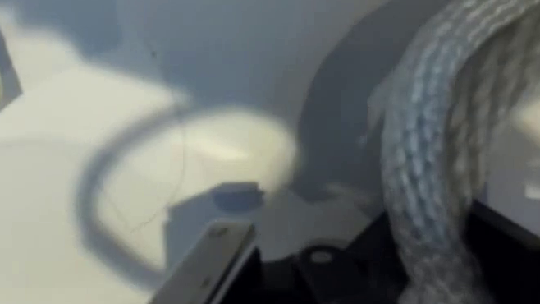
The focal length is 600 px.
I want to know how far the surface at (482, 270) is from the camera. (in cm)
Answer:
approx. 13.6 cm
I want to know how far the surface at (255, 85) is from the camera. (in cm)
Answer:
approx. 16.6 cm
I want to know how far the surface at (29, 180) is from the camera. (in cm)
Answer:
approx. 16.9 cm
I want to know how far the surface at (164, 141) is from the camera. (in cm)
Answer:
approx. 16.8 cm
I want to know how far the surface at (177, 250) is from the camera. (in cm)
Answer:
approx. 17.5 cm
